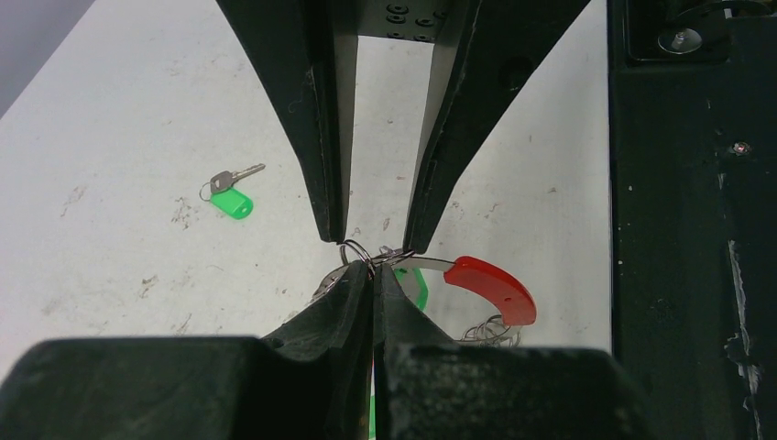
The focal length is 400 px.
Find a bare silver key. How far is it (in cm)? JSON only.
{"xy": [224, 179], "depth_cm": 36.6}
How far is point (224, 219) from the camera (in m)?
0.35
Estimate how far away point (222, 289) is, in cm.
31.4
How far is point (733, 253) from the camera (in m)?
0.24
